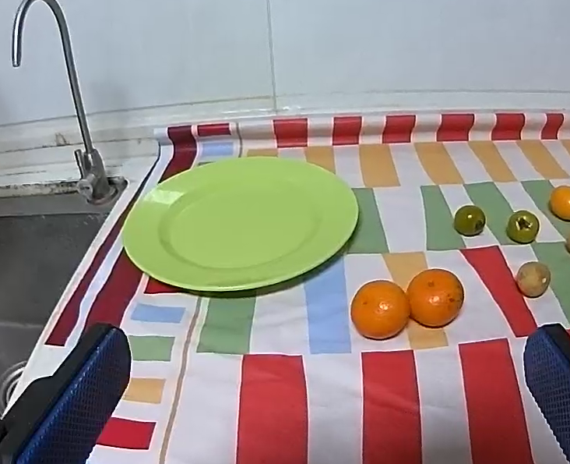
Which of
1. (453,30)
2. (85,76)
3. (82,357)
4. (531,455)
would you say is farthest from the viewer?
(85,76)

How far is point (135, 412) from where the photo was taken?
0.289 metres

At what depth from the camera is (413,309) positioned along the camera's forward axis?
325 mm

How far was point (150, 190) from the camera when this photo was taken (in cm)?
49.1

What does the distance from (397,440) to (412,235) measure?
214 millimetres

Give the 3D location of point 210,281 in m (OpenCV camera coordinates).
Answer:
(-0.058, 0.039, 0.371)

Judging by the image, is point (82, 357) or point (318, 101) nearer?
point (82, 357)

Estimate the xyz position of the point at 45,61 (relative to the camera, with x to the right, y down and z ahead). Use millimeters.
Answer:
(-332, -222, 565)

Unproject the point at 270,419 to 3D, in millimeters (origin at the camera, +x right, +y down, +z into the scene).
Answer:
(-10, 116, 280)

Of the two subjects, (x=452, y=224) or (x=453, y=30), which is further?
(x=453, y=30)

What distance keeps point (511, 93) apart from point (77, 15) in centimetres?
58.0

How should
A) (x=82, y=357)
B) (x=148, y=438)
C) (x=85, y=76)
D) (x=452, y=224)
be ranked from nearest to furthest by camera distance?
1. (x=82, y=357)
2. (x=148, y=438)
3. (x=452, y=224)
4. (x=85, y=76)

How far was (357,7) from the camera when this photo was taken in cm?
51.6

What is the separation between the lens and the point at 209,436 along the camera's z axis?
0.272 meters

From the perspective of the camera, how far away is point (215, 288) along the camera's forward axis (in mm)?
360

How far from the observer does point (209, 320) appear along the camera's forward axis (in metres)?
0.356

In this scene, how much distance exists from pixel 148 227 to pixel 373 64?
332 mm

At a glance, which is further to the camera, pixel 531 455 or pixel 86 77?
pixel 86 77

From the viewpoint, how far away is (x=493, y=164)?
1.718ft

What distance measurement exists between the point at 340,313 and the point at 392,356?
57mm

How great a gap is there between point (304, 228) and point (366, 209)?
72 mm

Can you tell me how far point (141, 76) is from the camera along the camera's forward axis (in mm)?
576

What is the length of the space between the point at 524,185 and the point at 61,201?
21.96 inches
